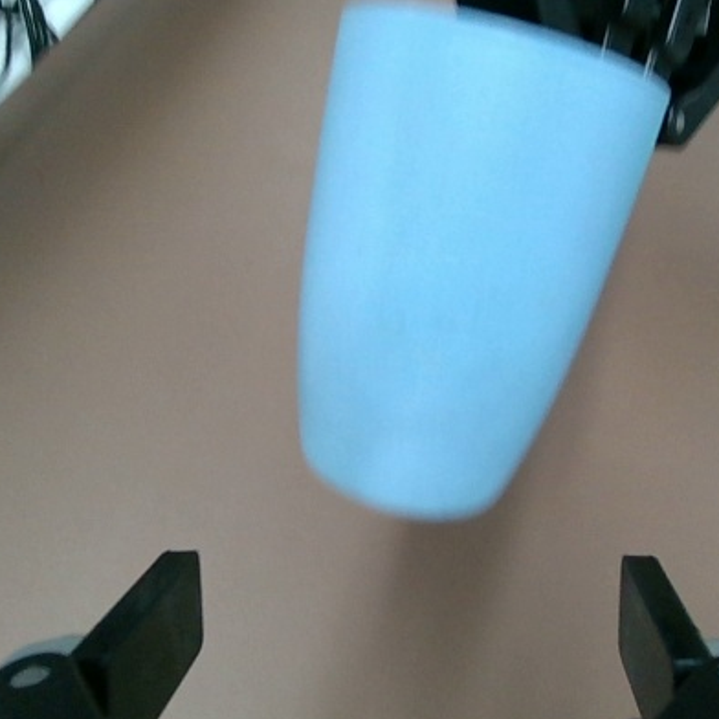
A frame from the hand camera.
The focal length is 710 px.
Straight-line range from the fingertips to the light-blue cup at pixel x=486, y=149: 11 cm.
